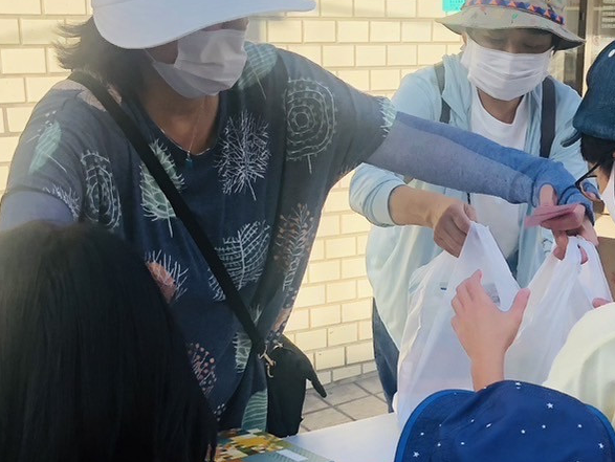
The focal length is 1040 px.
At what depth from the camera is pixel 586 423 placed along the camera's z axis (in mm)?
1242

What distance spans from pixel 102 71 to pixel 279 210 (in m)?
0.42

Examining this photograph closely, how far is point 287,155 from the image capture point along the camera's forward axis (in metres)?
2.06

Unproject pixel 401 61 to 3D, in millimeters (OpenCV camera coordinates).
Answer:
(439, -782, 4862)

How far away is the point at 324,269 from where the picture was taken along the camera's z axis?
4.81 meters

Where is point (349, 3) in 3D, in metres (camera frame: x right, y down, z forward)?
(0.19, -1.00, 4.66)

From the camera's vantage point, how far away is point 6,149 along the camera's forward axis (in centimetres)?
400

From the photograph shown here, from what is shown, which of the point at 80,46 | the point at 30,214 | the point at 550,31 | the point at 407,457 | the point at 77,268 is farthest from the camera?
the point at 550,31

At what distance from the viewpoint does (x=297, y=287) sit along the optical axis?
7.00 ft

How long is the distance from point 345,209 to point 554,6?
7.04 feet

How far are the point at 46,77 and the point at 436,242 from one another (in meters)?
2.15

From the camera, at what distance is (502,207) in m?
2.77

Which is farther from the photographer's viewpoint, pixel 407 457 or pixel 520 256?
pixel 520 256

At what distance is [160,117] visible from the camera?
6.22 feet

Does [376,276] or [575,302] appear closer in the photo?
[575,302]

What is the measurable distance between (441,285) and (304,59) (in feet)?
1.78

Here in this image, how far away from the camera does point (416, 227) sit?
280cm

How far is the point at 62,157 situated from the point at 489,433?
858 mm

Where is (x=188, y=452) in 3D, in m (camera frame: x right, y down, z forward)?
(-0.13, 0.23, 1.10)

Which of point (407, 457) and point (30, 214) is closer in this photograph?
point (407, 457)

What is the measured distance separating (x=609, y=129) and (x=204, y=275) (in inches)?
29.7

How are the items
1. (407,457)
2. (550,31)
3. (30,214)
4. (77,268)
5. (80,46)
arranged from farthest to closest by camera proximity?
(550,31)
(80,46)
(30,214)
(407,457)
(77,268)

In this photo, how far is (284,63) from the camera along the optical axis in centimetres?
208
